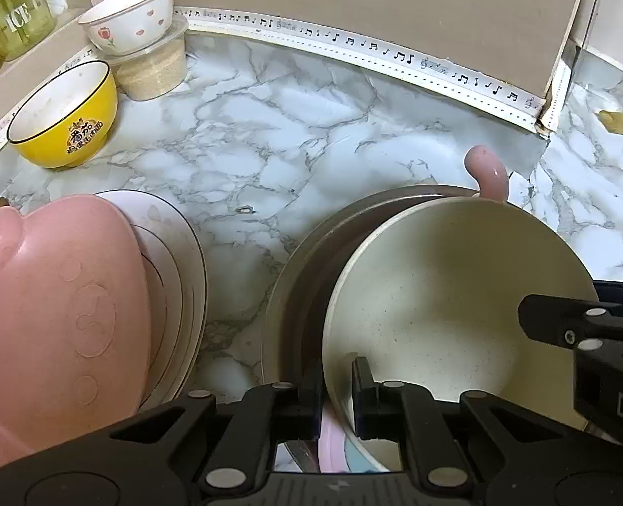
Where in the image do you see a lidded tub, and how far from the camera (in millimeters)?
(154,65), 364 millimeters

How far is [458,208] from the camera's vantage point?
14.3 centimetres

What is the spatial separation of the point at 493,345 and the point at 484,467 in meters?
0.108

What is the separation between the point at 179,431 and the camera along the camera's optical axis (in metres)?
0.073

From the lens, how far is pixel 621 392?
59 millimetres

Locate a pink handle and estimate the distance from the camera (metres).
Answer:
[489, 169], 0.169 metres

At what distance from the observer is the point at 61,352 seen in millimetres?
214

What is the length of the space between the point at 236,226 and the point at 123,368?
133 mm

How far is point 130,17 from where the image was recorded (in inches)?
11.47

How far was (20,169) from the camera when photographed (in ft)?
1.170

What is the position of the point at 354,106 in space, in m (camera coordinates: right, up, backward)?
(0.040, 0.142, -0.345)

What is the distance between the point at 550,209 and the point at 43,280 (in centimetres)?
41.3

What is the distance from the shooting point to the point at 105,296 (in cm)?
23.6

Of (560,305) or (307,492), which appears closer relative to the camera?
(307,492)

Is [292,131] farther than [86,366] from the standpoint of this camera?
Yes

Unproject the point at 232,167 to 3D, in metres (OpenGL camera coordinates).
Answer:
(-0.069, 0.074, -0.318)

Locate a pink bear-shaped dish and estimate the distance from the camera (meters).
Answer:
[54,318], 0.226 meters

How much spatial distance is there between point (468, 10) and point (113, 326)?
332 mm

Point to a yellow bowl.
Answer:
(65,113)

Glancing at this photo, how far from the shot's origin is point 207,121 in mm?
358

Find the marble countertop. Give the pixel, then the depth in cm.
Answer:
[290, 117], 34.8 cm

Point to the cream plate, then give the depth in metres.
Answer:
(451, 303), 0.161 metres

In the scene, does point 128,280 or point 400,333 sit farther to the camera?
point 128,280
